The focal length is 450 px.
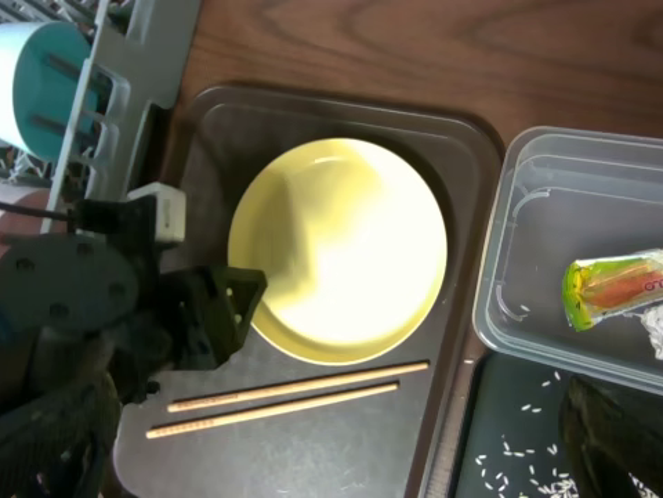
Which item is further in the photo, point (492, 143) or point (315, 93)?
point (315, 93)

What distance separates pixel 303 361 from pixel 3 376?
0.240 metres

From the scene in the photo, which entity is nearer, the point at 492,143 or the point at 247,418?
the point at 492,143

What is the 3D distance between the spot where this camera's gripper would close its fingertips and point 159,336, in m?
0.223

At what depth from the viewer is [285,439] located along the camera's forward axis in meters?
0.386

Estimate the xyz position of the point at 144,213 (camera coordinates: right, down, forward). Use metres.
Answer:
(-0.125, -0.024, 0.299)

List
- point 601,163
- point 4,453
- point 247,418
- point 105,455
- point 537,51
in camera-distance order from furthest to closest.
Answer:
point 247,418, point 537,51, point 601,163, point 105,455, point 4,453

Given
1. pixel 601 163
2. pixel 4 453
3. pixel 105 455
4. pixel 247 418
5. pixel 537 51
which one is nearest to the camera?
pixel 4 453

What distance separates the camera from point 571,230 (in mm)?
341

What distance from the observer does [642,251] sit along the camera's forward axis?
12.82 inches

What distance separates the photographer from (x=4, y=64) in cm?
33.8

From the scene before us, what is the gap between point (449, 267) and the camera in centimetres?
36.2

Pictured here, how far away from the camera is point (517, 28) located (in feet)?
1.204

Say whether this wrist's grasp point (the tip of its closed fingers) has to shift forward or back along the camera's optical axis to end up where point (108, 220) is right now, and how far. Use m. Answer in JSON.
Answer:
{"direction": "forward", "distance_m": 0.214}

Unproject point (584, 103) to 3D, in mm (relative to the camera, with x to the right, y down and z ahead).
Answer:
(199, -114, 348)

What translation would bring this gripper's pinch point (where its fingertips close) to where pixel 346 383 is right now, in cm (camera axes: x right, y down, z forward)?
(1.2, 7.8, 28.1)

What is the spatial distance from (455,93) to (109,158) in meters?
0.305

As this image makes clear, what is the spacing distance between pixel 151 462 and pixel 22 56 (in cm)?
36.3

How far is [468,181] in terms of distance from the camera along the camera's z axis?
36.5cm

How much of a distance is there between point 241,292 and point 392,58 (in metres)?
0.241

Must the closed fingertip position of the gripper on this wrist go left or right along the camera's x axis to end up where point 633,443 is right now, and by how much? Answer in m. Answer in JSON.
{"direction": "right", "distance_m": 0.052}

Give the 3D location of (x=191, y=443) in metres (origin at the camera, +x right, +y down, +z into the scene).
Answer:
(-0.128, 0.178, 0.410)

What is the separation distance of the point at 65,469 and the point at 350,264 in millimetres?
316

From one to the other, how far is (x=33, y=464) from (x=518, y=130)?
0.375 m

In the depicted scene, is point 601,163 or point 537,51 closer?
point 601,163

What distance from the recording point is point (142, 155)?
430mm

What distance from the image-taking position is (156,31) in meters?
0.408
